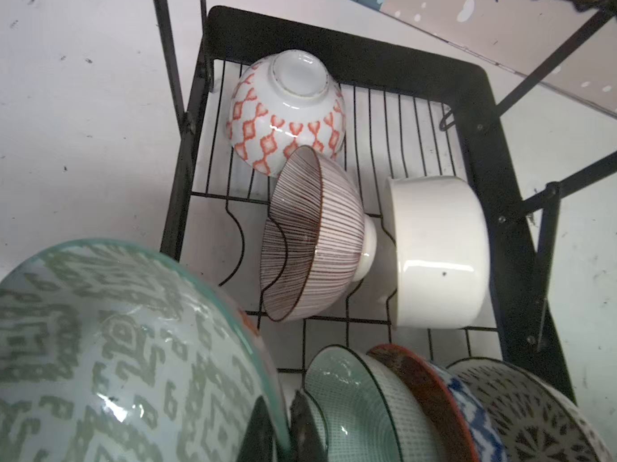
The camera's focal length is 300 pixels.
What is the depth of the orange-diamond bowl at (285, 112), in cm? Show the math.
Actual size ≈ 10.1 cm
Opposite edges: (226, 130), (341, 95)
Apparent size = sqrt((341 - 226)^2 + (130 - 95)^2) = 120 px
Distance from the camera = focal length * actual size / apparent size = 300 * 10.1 / 120 = 25.2 cm
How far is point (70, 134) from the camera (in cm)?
27.7
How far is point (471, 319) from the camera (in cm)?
18.7
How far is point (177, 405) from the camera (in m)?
0.13
